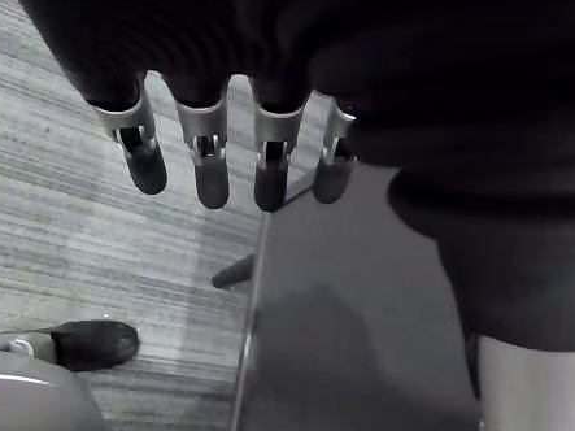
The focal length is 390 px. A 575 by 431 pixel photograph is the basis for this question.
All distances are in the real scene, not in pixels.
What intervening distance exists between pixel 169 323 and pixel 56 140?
12.01 inches

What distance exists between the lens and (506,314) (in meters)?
0.063

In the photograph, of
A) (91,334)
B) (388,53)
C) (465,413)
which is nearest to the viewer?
(388,53)

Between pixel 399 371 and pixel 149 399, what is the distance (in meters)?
0.465

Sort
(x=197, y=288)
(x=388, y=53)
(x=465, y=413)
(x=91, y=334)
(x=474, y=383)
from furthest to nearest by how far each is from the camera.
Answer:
(x=197, y=288) → (x=91, y=334) → (x=465, y=413) → (x=474, y=383) → (x=388, y=53)

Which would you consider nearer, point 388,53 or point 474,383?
point 388,53

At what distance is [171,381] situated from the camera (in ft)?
1.865

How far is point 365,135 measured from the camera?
69 mm

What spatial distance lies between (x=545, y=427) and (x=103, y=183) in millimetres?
610

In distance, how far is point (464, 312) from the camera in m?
0.073

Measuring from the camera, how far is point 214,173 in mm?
171

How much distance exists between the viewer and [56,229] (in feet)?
1.782

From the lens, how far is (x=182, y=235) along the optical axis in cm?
61.9

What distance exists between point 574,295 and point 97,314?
0.593 m

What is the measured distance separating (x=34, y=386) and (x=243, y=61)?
147mm

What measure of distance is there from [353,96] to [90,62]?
6.0cm

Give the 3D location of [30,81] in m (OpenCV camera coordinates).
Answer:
(-0.356, -0.184, 0.569)

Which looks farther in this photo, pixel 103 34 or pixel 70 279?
pixel 70 279

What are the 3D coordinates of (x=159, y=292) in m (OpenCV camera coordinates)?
(-0.195, 0.118, 0.587)

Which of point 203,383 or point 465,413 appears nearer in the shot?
point 465,413

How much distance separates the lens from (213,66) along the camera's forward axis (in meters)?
0.087

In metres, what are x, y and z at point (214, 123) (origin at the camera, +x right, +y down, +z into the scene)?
(-0.027, -0.034, 0.152)

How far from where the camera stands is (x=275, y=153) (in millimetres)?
164
